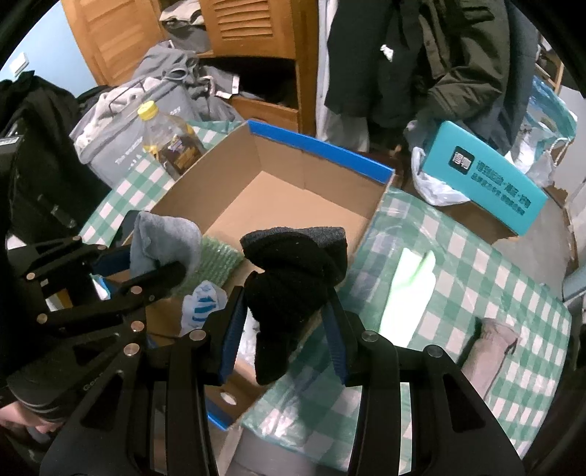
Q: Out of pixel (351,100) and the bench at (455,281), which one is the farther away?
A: pixel (351,100)
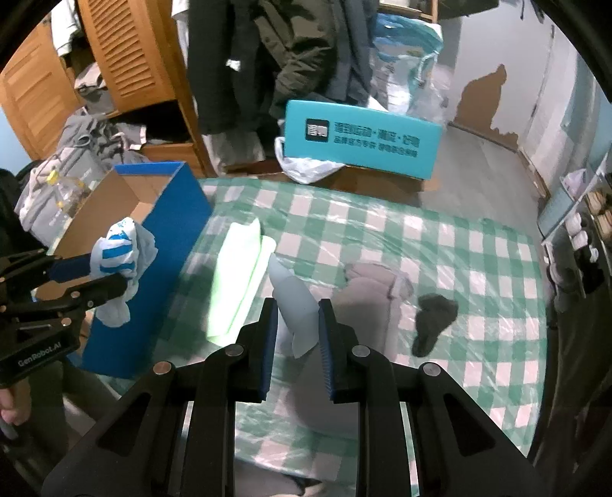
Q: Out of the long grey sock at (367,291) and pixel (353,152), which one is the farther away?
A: pixel (353,152)
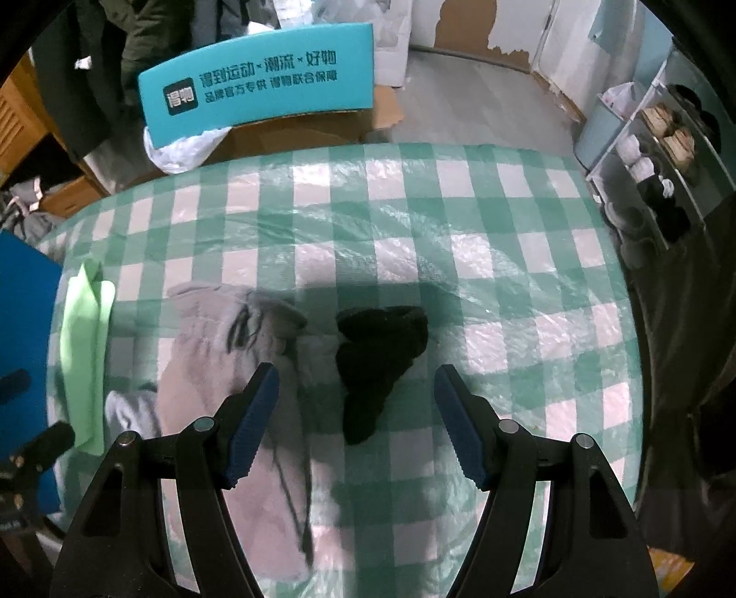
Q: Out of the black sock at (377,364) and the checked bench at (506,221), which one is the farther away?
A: the checked bench
